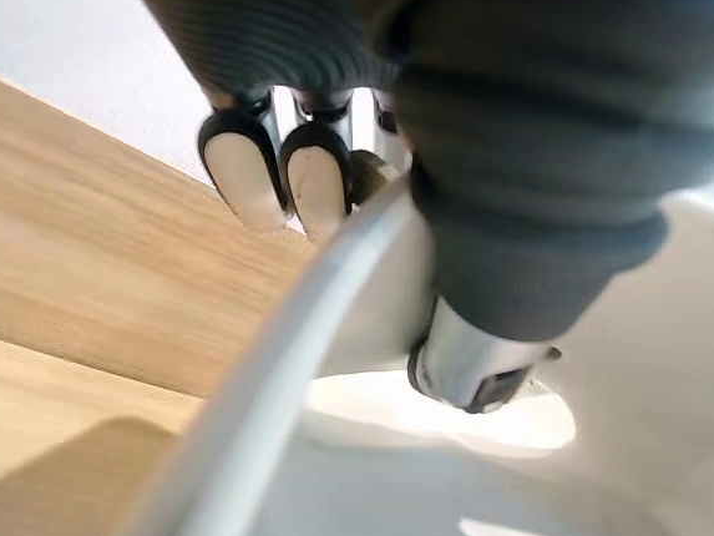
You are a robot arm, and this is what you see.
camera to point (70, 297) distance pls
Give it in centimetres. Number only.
9.0
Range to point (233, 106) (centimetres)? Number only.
7.9
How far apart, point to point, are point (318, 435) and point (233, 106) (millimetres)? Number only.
89
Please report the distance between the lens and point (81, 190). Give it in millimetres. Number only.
87
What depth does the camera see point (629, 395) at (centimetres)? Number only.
12.6
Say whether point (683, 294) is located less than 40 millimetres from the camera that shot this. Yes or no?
no
